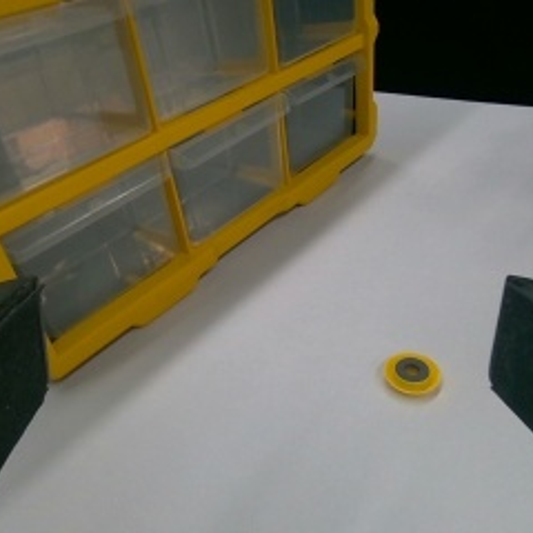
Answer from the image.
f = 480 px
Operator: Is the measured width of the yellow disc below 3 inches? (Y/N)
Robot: Y
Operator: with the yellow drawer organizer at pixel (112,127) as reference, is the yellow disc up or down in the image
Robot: down
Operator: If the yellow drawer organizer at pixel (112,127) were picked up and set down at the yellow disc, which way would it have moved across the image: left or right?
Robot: right
